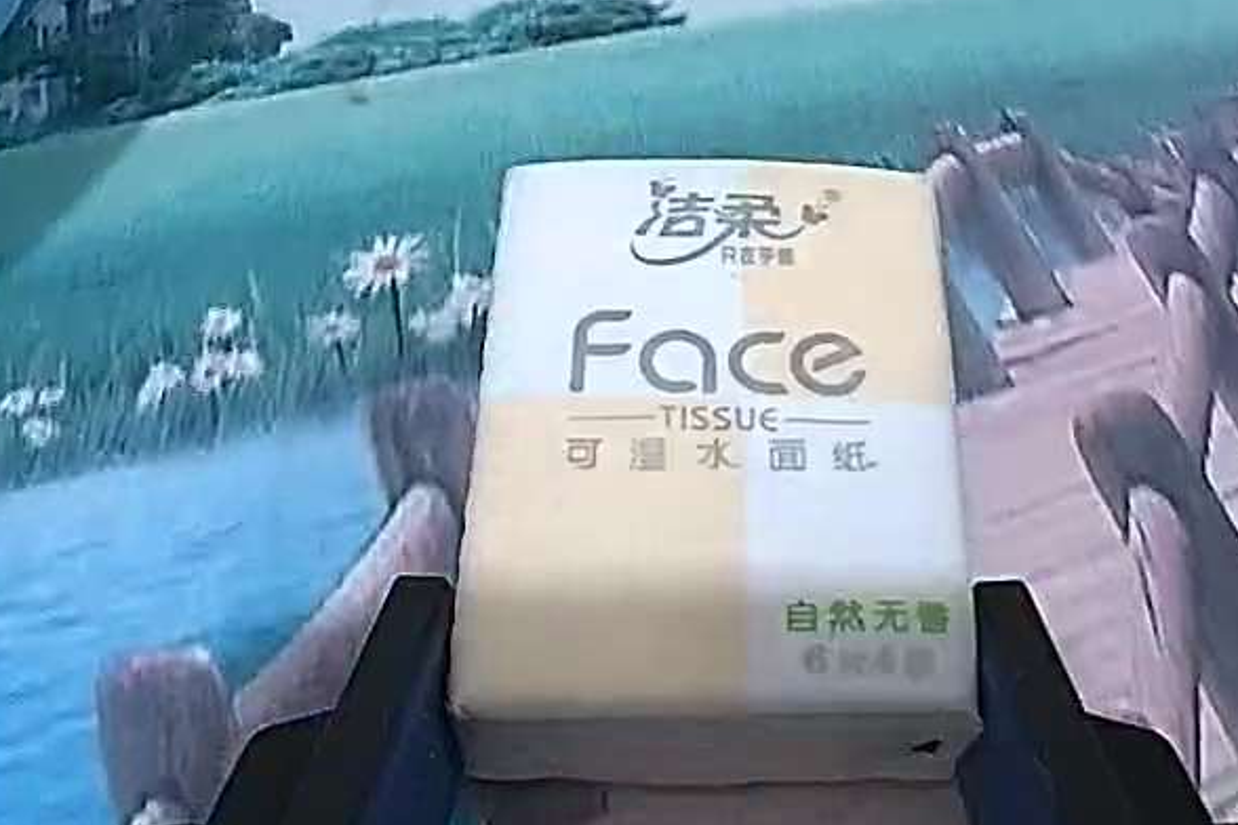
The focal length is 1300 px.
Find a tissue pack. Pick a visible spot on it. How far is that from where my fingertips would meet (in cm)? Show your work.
Where the fingertips would meet: at (709, 618), depth ≈ 13.1 cm
Tissue pack: at (716, 478), depth ≈ 11.5 cm
Forward = object depth - fingertip depth = 11.5 - 13.1 = -1.6 cm
Right of the fingertips ≈ 0.1 cm
Down from the fingertips ≈ -1.7 cm
Straight-line distance = √(forward² + right² + down²) = √((-1.6)² + 0.1² + (-1.7)²) = 2.3 cm
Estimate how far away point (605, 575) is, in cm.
10.9
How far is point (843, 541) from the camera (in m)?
0.11
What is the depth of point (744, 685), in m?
0.10
